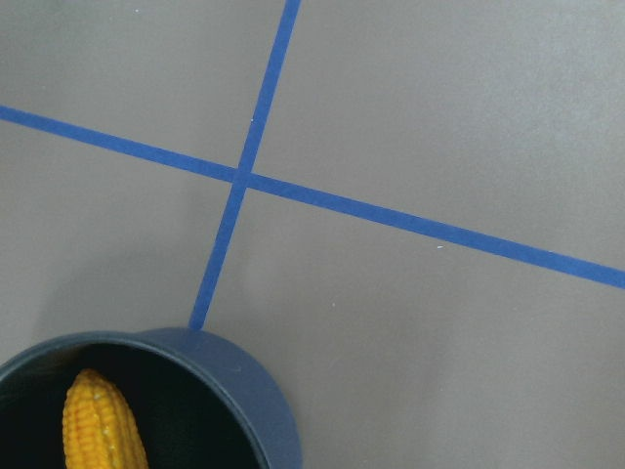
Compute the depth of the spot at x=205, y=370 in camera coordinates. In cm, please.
20.2 cm
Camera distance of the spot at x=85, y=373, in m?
0.269 m
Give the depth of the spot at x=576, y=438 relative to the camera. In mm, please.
254 mm
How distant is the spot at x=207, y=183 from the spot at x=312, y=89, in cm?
9.3 cm
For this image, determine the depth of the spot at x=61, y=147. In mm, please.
320 mm
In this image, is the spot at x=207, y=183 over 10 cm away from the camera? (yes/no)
Yes
